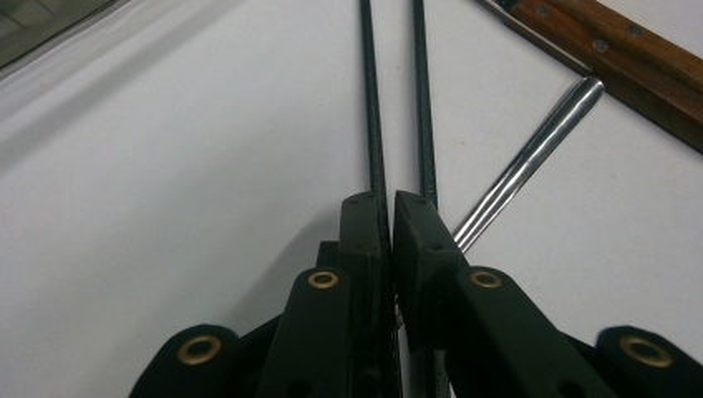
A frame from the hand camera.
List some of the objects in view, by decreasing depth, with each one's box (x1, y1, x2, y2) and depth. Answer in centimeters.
- silver metal utensil: [453, 78, 604, 254], 13.8 cm
- wooden handle knife: [487, 0, 703, 153], 13.5 cm
- black metal rod: [360, 0, 403, 398], 10.4 cm

